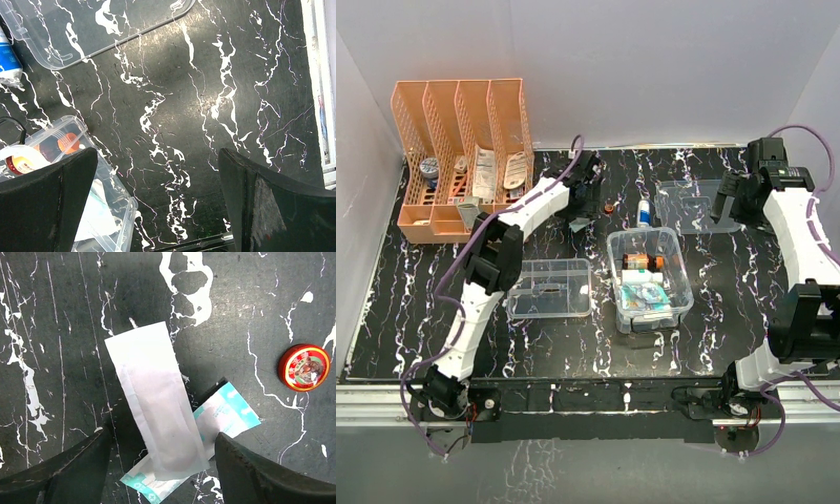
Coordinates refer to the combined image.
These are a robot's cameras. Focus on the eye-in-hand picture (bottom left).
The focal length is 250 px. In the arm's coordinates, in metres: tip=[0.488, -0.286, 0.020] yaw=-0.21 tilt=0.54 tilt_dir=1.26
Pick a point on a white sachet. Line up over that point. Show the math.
White sachet: pixel (154, 409)
Where the gripper would land: (161, 436)
Error right in the picture ≈ -0.004 m
Error up in the picture ≈ 0.023 m
Picture right, in the arm's axes = (cos(yaw), sin(yaw)) = (cos(-0.21), sin(-0.21)) = (0.978, -0.208)
Picture up, in the arm's axes = (-sin(yaw), cos(yaw)) = (0.208, 0.978)
Move = error right × picture right + error up × picture up = -0.004 × (0.978, -0.208) + 0.023 × (0.208, 0.978) = (0.001, 0.023) m
Goal = tip + move = (0.488, -0.286) + (0.001, 0.023) = (0.489, -0.263) m
Length of the move = √(0.001² + 0.023²) = 0.023 m
Lined up before the move (within 0.02 m)? 0.023 ≥ 0.02, so no
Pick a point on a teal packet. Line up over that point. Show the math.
Teal packet: pixel (229, 412)
Where the gripper would land: (161, 436)
Error right in the picture ≈ 0.040 m
Error up in the picture ≈ 0.016 m
Picture right, in the arm's axes = (cos(yaw), sin(yaw)) = (cos(-0.21), sin(-0.21)) = (0.978, -0.208)
Picture up, in the arm's axes = (-sin(yaw), cos(yaw)) = (0.208, 0.978)
Move = error right × picture right + error up × picture up = 0.040 × (0.978, -0.208) + 0.016 × (0.208, 0.978) = (0.042, 0.007) m
Goal = tip + move = (0.488, -0.286) + (0.042, 0.007) = (0.530, -0.279) m
Length of the move = √(0.042² + 0.007²) = 0.043 m
Lined up before the move (within 0.02 m)? 0.043 ≥ 0.02, so no
